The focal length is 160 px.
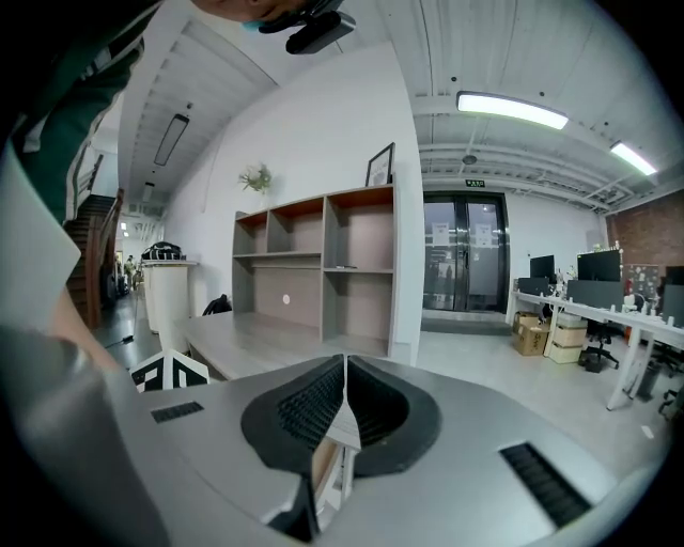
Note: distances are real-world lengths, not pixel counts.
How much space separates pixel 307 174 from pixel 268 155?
45.9 centimetres

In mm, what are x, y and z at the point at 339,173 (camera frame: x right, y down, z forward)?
(-31, -483, 701)

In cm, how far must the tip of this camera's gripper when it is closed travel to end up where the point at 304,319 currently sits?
73.0

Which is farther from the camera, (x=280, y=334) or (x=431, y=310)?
(x=431, y=310)

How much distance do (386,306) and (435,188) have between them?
3.136 m

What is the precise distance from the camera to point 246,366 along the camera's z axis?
37.1 cm

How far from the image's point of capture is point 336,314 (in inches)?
26.84

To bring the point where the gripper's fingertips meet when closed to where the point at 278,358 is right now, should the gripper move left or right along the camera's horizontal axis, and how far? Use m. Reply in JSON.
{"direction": "left", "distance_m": 0.200}

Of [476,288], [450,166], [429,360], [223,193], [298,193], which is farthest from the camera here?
[476,288]

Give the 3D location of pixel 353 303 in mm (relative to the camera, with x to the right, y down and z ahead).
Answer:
(32, 127, 675)

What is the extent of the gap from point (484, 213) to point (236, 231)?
3851mm

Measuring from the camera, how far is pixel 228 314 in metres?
0.814

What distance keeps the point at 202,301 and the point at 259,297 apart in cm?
102.7

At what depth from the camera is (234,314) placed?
82.8 cm

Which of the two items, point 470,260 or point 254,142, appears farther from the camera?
point 470,260

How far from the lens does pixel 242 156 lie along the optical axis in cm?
106.2

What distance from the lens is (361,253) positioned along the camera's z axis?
26.01 inches

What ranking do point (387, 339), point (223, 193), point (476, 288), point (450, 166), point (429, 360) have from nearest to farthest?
point (387, 339) < point (223, 193) < point (429, 360) < point (450, 166) < point (476, 288)

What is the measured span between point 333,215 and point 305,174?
14.71 inches

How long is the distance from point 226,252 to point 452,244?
343.5 centimetres

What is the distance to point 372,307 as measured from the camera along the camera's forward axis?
64.4 centimetres

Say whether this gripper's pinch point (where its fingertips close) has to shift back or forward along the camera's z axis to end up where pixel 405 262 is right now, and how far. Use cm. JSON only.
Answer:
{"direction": "forward", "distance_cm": 48.4}

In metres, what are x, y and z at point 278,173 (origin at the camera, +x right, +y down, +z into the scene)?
(-0.417, -0.624, 0.865)

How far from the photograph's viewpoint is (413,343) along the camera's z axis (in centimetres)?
57.8

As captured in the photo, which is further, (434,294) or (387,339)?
(434,294)

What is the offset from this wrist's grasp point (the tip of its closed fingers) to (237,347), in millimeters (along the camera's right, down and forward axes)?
(-365, 201, 361)

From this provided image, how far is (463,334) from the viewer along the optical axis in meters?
2.330
